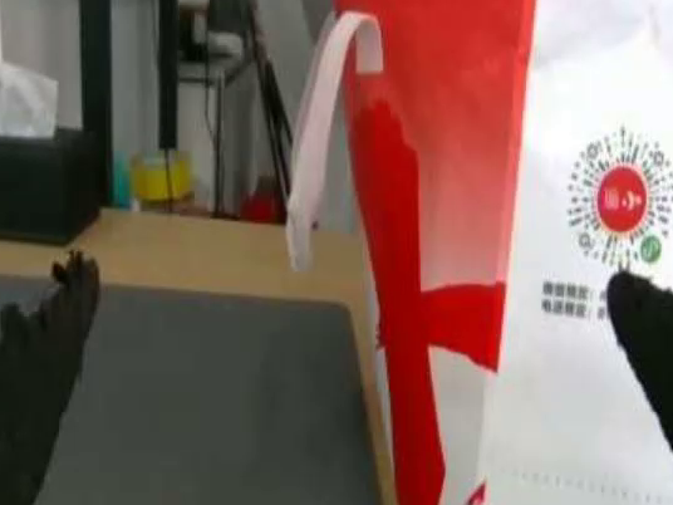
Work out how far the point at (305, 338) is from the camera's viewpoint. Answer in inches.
24.0in
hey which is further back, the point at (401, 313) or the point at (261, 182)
The point at (261, 182)
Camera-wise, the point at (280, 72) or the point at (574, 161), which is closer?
The point at (574, 161)
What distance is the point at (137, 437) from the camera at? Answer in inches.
17.8in
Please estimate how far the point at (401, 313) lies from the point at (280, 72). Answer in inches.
111.5in
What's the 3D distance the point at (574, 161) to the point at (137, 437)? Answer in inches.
13.5in
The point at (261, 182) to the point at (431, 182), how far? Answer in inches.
114.8in
